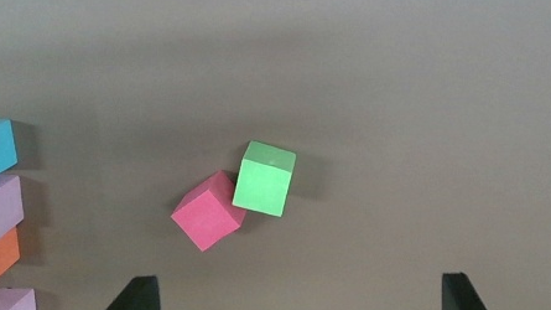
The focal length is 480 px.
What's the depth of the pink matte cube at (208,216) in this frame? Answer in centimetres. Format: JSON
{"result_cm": 56.2}
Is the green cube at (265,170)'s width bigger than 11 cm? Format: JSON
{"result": false}
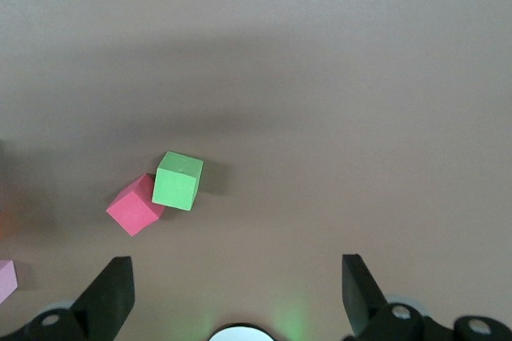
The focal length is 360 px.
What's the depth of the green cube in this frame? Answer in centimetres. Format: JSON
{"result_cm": 52.5}
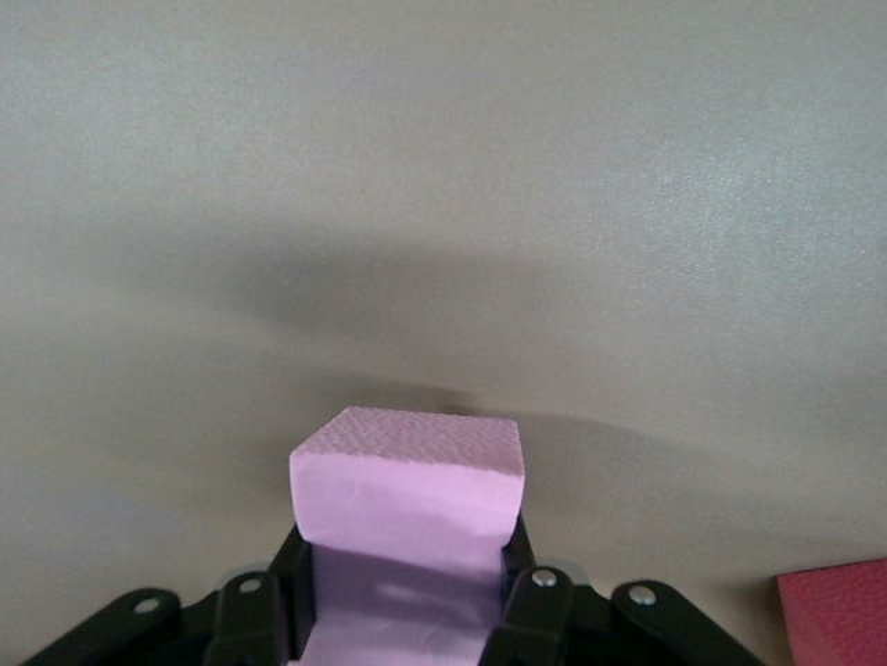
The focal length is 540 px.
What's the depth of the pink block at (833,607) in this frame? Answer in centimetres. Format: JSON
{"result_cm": 20.1}
